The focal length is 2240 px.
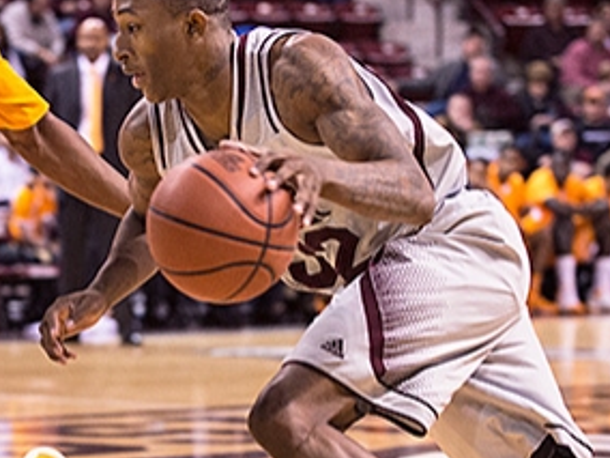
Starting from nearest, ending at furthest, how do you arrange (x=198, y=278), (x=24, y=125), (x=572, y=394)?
(x=198, y=278) < (x=24, y=125) < (x=572, y=394)

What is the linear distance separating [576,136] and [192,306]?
15.2ft

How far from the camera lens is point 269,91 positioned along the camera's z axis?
3.98 meters

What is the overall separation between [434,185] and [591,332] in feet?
39.4

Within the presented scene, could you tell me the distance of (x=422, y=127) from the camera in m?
4.17

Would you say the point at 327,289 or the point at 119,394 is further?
the point at 119,394

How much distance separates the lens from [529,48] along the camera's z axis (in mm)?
21971

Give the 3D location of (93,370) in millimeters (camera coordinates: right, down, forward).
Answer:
(-1175, 788, 12409)

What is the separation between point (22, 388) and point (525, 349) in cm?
738

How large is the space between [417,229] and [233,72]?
451 mm

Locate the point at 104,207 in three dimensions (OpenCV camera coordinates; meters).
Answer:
(-0.44, -0.05, 4.87)

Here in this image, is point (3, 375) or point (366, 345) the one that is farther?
point (3, 375)

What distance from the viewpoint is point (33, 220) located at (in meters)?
16.6

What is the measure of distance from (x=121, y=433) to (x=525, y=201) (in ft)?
32.7

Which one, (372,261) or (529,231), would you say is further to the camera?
(529,231)

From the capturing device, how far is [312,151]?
4.05 meters

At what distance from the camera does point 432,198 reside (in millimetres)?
3776

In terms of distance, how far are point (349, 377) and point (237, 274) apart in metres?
0.36

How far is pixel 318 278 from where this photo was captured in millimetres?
4236

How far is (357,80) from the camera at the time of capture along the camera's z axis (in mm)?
3935

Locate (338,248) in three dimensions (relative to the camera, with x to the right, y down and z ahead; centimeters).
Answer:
(6, 4, 413)

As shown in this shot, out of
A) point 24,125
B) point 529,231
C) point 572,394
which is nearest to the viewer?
point 24,125

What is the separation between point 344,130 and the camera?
383cm
